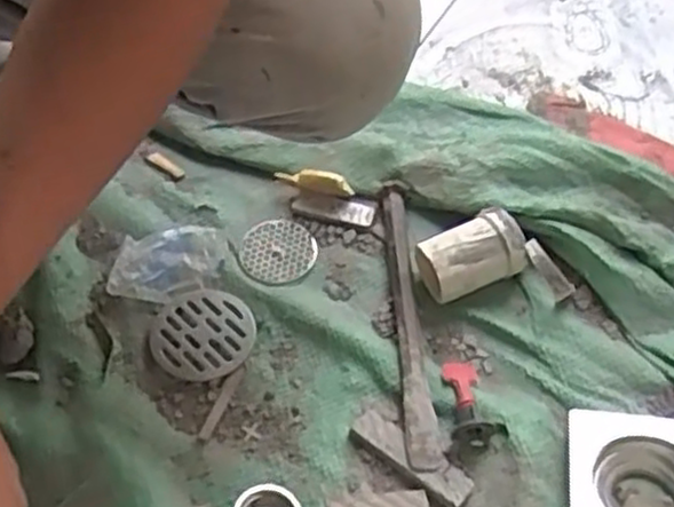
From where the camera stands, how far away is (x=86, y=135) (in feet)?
1.277

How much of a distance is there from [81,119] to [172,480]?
302 millimetres

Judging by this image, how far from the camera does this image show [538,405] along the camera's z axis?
620mm

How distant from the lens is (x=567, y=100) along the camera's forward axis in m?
0.801

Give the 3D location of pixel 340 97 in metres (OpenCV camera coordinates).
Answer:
(0.002, -0.088, 0.479)

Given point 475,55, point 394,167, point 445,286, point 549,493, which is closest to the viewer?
point 549,493

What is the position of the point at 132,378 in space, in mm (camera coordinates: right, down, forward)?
(-156, 95, 641)

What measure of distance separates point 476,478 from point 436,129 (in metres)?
0.314

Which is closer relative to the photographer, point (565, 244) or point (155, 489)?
point (155, 489)

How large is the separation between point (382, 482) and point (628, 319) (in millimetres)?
225

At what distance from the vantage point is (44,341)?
2.116 ft

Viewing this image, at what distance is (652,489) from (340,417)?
0.218 m

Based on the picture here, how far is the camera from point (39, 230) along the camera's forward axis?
0.385m

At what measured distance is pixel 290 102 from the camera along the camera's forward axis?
19.19 inches

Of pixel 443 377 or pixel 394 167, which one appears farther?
pixel 394 167

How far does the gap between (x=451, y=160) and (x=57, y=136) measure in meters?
0.403

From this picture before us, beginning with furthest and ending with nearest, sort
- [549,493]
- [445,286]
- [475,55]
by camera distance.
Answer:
1. [475,55]
2. [445,286]
3. [549,493]

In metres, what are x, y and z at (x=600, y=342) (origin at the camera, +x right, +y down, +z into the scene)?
(0.197, 0.067, 0.643)

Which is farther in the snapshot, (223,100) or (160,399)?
(160,399)

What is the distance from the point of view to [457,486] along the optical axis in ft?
1.906

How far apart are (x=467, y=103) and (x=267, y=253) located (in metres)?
0.235

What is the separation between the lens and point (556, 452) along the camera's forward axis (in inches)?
23.54

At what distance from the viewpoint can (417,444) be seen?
1.938 ft
